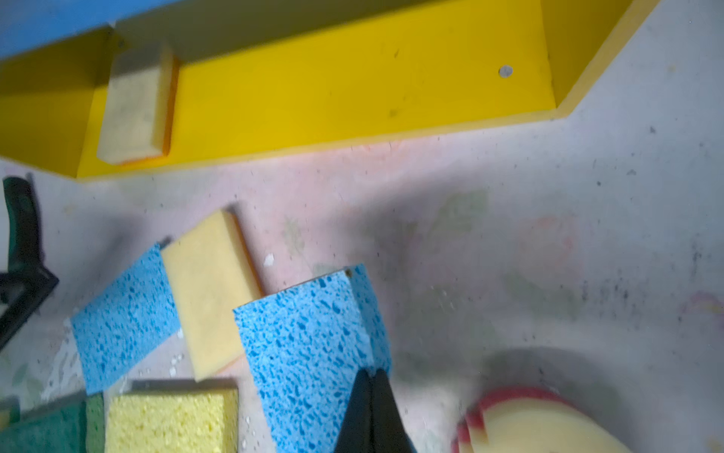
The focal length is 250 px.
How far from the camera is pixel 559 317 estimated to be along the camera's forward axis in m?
0.173

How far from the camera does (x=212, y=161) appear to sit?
0.844ft

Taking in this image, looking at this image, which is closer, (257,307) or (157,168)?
(257,307)

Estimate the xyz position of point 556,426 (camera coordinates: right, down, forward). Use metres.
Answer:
(0.098, 0.092, 0.132)

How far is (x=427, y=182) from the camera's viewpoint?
0.209 meters

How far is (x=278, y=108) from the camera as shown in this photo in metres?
0.242

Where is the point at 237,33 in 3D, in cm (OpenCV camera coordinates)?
(-13.8, -20.1, 26.9)

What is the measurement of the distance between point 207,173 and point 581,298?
340 millimetres

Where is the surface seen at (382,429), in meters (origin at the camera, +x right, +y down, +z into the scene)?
(0.004, 0.047, 0.067)

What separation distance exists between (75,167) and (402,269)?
38.1cm

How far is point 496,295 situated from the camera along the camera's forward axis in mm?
184

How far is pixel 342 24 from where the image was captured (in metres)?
0.239

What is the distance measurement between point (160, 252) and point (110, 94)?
17.1cm

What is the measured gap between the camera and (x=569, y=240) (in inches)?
7.04

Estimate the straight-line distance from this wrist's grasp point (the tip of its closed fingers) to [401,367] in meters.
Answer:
0.108

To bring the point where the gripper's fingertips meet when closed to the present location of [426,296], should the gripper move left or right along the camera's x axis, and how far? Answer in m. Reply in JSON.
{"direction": "right", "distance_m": 0.045}

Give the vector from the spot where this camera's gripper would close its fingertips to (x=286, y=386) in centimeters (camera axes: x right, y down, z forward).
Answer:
(-3.2, 0.6, 0.8)

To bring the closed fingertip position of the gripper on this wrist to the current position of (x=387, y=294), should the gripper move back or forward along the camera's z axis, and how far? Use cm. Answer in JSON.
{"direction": "forward", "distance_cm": 10.7}

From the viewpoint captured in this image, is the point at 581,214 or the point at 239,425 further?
the point at 239,425

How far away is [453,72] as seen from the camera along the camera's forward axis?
207mm

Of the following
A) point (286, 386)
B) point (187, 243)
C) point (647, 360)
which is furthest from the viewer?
point (187, 243)

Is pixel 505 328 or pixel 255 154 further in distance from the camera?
pixel 255 154

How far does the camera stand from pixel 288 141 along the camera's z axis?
233 millimetres

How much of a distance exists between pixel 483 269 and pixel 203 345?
22.9 centimetres

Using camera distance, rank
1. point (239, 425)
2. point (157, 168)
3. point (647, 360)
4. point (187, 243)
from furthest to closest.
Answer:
point (157, 168) > point (187, 243) > point (239, 425) > point (647, 360)

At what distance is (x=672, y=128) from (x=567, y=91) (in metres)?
0.080

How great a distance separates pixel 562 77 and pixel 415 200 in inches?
4.94
